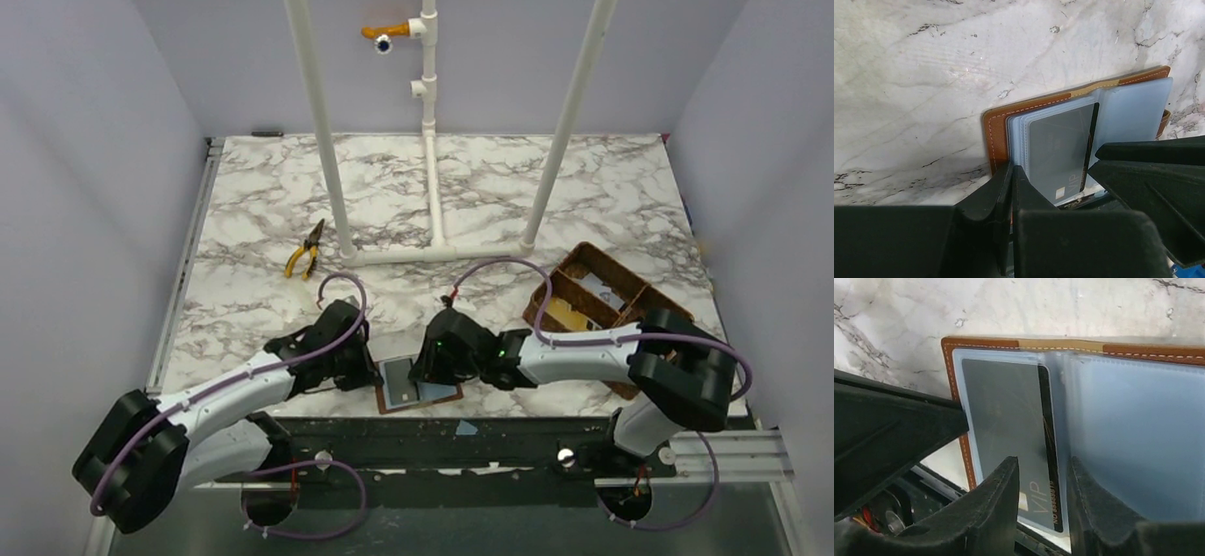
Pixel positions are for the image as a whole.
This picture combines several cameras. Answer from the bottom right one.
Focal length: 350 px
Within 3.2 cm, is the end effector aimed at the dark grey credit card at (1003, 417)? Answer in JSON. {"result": true}
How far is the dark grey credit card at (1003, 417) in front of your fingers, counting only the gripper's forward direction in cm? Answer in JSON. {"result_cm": 2.7}
